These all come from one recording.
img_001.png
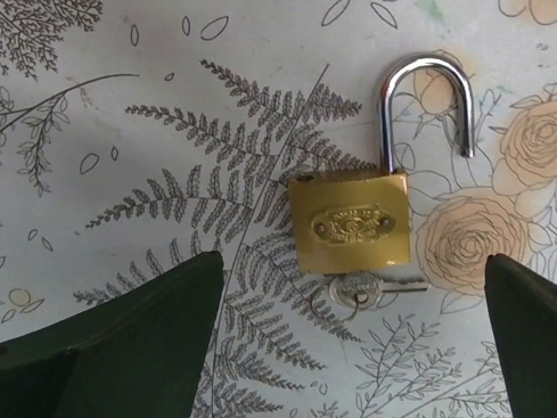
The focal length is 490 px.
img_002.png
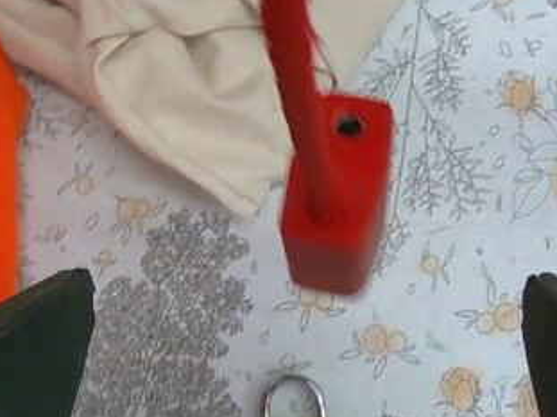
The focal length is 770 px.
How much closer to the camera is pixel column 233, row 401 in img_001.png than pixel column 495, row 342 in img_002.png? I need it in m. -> 0.15m
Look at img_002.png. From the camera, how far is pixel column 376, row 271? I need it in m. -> 0.36m
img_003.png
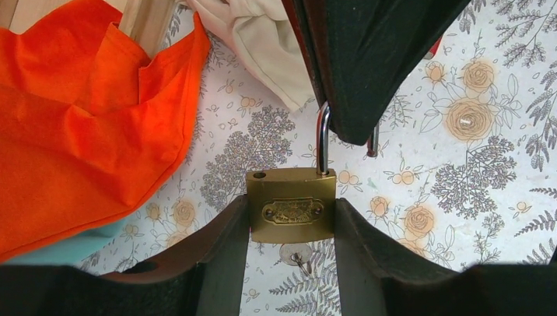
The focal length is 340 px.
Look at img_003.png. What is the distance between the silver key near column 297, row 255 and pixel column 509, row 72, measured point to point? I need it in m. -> 0.27m
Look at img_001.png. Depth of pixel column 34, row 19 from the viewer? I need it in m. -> 0.15m
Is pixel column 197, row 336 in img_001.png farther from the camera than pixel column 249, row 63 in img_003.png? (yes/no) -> no
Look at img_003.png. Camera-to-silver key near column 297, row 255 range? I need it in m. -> 0.34m
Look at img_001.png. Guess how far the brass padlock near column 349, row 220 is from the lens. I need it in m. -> 0.15m
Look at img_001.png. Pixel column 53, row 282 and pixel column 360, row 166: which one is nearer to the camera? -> pixel column 360, row 166
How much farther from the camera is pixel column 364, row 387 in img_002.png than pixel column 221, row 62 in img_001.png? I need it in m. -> 0.20m
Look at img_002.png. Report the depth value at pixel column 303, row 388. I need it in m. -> 0.36m
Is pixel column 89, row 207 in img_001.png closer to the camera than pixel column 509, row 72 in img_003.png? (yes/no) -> yes
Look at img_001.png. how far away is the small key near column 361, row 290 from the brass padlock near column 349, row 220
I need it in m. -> 0.03m
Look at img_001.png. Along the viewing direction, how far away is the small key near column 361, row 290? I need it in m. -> 0.17m
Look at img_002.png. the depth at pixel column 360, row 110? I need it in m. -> 0.15m
